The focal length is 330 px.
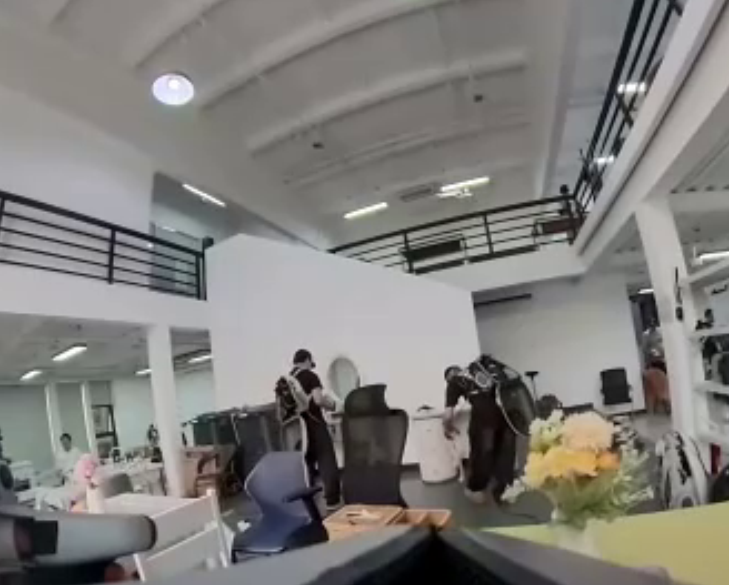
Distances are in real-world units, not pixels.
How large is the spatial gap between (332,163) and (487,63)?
151.25 inches

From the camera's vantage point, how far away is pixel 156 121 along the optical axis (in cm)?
528.5

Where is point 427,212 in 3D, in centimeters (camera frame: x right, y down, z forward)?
(160.2, -212.4, 880.0)

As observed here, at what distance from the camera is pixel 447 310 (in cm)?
384.8

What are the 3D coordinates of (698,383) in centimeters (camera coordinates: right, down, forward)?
(265.5, 61.4, 181.8)

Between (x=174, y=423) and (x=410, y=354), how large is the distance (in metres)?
3.32

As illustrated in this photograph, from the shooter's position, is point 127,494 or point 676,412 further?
point 676,412

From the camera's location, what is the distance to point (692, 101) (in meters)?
1.40

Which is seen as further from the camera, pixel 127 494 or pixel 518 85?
pixel 518 85

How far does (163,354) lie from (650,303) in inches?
310.02

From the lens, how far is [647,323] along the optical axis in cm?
464.9

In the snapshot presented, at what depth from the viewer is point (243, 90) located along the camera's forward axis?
225.48 inches

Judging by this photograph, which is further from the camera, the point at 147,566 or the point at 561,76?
the point at 561,76

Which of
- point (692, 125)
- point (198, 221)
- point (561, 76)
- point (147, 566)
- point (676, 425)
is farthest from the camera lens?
point (198, 221)

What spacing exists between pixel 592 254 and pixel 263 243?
4.74m

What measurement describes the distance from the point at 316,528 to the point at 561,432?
1.74 m

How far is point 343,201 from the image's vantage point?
9.08 metres

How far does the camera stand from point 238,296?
5.07m

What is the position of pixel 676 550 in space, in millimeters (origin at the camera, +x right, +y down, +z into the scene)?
(610, 494, 360)

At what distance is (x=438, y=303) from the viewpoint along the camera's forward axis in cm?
390.3

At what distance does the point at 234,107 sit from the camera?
606.3cm

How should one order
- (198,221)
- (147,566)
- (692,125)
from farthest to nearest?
1. (198,221)
2. (692,125)
3. (147,566)

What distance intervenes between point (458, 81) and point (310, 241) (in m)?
4.81
